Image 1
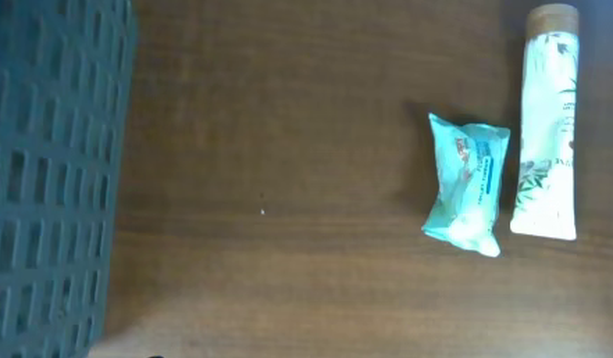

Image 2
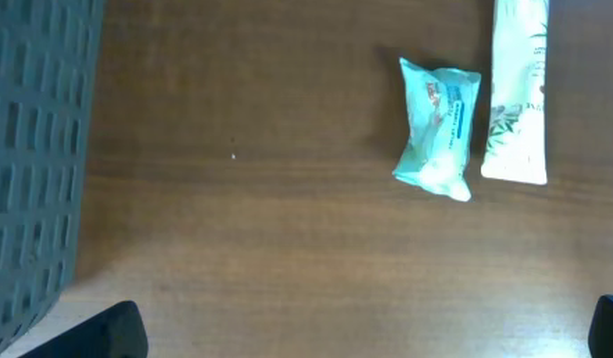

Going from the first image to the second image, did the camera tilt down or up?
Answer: Down.
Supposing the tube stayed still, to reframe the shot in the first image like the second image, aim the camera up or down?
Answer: Down.
